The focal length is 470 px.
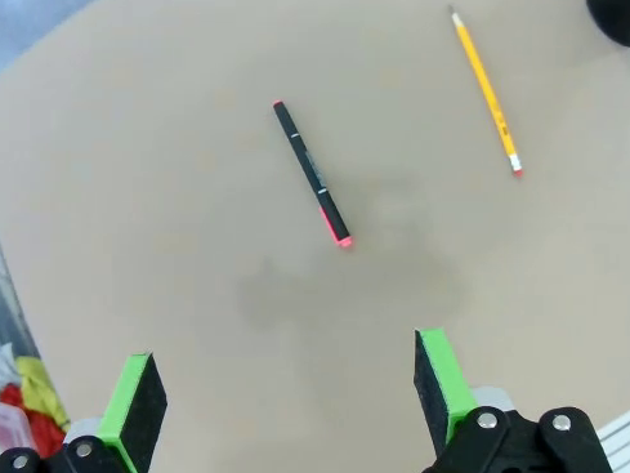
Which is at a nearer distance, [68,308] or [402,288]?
[402,288]

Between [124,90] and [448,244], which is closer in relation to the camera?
[448,244]

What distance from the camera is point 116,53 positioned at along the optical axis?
41.3 centimetres

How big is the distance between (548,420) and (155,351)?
38.3 centimetres

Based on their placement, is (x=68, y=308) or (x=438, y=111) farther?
(x=68, y=308)

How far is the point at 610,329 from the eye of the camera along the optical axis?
14.12 inches

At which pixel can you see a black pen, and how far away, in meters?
[315,173], 0.381 meters

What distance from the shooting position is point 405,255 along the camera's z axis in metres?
0.382

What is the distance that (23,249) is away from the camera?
0.432 meters

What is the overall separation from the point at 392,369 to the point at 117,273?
0.266 metres

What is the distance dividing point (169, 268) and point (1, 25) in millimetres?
1809

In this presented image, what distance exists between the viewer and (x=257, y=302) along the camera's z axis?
1.309ft

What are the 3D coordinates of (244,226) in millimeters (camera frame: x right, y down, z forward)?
(-61, -9, 400)

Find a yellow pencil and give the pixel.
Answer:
[486, 93]

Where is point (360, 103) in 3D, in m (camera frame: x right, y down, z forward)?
(0.039, -0.112, 0.384)

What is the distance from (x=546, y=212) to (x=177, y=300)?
334 mm

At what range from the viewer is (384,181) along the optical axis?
0.383m

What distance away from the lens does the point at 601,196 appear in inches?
14.11

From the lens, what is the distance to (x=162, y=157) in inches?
16.06
